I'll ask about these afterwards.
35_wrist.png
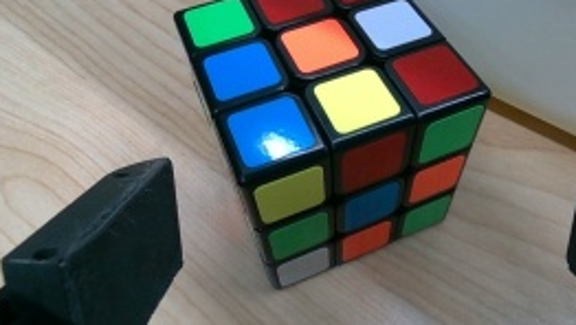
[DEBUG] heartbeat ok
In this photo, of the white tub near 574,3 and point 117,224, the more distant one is the white tub near 574,3.
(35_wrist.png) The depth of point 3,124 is 18.1cm.
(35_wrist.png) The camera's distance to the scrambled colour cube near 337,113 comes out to 9.6cm.
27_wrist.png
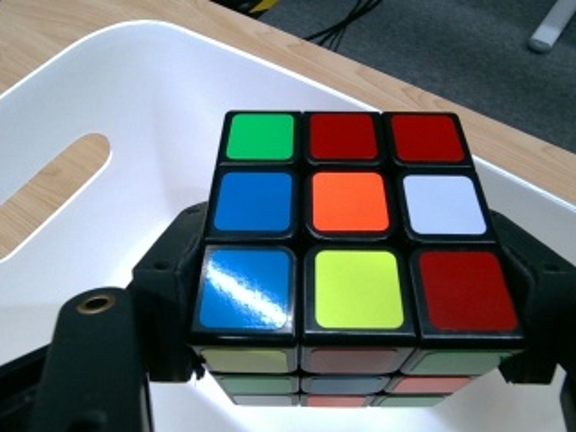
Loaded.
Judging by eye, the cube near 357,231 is 8.2cm from the camera.
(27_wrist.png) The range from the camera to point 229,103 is 19.1cm.
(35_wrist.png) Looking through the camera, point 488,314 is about 12.5cm away.
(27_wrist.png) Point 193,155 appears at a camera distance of 24.2cm.
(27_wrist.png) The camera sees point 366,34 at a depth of 130.0cm.
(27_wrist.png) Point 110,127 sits 20.5cm from the camera.
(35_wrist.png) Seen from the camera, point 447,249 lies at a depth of 13.7cm.
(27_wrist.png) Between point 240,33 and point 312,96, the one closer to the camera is point 312,96.
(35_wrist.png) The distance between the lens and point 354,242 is 12.7cm.
